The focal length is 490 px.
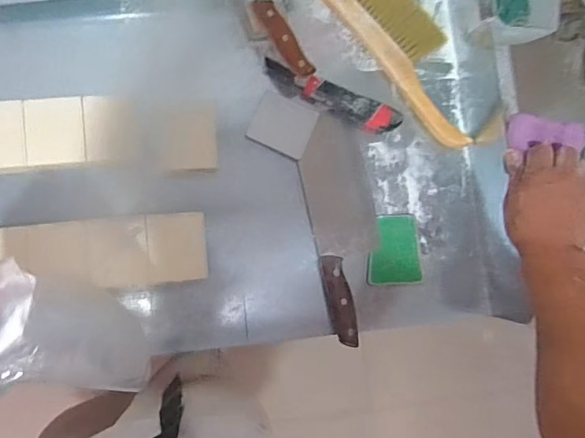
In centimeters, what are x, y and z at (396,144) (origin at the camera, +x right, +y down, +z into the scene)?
(14.7, -11.0, 74.4)

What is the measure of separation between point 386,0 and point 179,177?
0.39 meters

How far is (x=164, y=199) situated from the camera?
0.65 meters

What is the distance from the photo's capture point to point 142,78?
67.7 centimetres

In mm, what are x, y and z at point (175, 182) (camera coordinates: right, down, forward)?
(-161, -51, 654)

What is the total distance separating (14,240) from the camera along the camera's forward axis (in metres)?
0.59

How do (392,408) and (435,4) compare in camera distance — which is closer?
(435,4)

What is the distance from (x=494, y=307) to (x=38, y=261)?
64.6 cm

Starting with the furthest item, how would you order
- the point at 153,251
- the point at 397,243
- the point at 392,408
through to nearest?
the point at 392,408
the point at 397,243
the point at 153,251

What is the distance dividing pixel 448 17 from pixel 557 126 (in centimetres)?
24.3

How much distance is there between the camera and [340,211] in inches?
27.83

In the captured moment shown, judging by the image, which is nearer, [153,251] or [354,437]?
[153,251]

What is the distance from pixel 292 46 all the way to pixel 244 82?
0.09 m

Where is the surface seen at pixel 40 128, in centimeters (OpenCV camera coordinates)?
(-33.5, -12.1, 61.2)

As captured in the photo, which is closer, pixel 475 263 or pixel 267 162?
pixel 267 162

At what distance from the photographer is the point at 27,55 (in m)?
0.64

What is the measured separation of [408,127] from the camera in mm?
749

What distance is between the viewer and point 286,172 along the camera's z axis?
698 mm

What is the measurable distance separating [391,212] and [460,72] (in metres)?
0.24

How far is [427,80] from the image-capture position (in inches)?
29.84

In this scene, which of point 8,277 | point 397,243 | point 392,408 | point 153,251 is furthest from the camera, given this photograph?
point 392,408

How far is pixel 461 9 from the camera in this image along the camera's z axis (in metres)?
0.78

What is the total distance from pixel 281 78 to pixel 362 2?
0.538 feet
